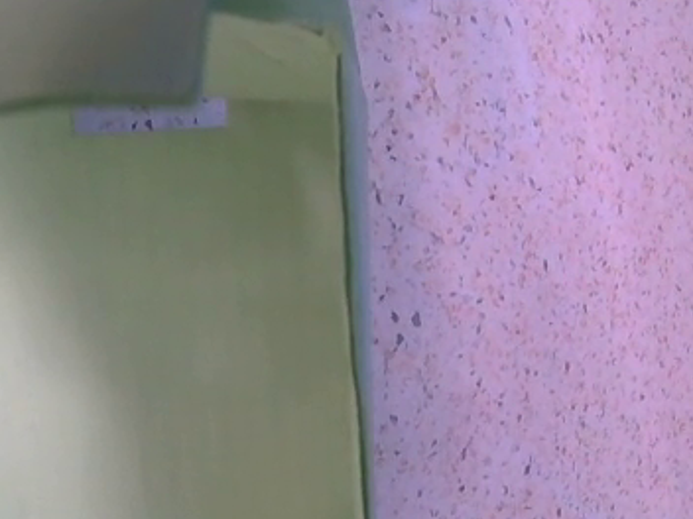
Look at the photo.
- What's the distance from my viewpoint to point column 398, row 486? (in millimeters) Answer in a sentence.
- The depth is 217 mm.
- Depth of point column 191, row 217 from the viewer? (in millimeters) Tell me briefly.
- Somewhere near 169 mm.
- Between point column 213, row 402 and point column 388, row 466, which is further from where the shot was taken? Answer in a sentence.
- It would be point column 388, row 466.
